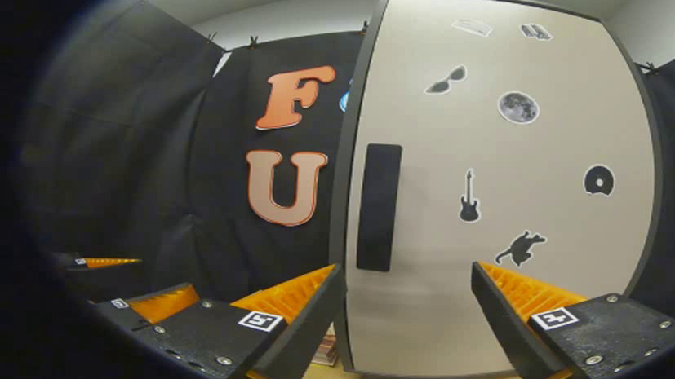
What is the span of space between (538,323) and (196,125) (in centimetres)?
113.9

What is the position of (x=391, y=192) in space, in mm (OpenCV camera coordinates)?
(53, 4, 250)

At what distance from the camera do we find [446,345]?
237mm

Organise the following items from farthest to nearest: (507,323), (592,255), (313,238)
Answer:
(313,238) → (592,255) → (507,323)

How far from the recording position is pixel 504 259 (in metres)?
0.218

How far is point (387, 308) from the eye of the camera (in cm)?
25.7

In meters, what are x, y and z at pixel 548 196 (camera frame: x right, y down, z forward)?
(0.218, 0.014, 0.204)

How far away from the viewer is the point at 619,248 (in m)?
0.164

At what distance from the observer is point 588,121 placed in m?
0.185

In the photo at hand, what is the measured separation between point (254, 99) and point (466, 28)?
874mm

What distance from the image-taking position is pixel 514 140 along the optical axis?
0.220 metres

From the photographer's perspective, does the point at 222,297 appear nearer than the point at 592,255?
No

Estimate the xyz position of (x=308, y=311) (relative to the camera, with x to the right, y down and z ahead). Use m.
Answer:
(-0.016, 0.059, 0.099)

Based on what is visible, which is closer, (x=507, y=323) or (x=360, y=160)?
(x=507, y=323)

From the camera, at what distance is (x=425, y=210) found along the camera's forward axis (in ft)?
0.819

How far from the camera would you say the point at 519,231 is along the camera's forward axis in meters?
0.215

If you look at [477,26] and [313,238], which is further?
[313,238]

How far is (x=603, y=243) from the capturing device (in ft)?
0.573

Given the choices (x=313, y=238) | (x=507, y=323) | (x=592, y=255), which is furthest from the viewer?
(x=313, y=238)

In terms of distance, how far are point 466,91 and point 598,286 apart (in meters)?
0.332

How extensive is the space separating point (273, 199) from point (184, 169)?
1.319 ft

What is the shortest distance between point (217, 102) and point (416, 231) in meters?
1.015

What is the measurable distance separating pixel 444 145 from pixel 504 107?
0.088 meters
